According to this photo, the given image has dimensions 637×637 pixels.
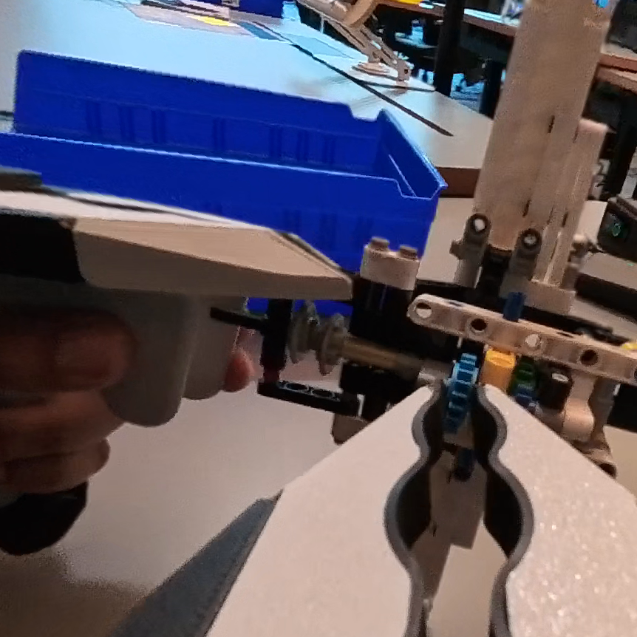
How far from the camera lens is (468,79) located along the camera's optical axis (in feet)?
14.65

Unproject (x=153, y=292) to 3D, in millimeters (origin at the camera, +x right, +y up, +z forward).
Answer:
(-40, 4, 175)

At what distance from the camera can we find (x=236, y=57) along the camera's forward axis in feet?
3.87

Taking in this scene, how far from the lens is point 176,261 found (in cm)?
16.1

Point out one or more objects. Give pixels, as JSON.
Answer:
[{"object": "blue bin", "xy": [213, 161]}]

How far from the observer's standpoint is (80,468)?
8.68 inches

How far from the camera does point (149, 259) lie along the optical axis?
0.16 metres

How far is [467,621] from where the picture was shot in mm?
224

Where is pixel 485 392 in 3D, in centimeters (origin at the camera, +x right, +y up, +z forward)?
(3.6, -1.6, 12.2)

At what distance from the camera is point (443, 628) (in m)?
0.22

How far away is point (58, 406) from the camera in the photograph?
0.21m
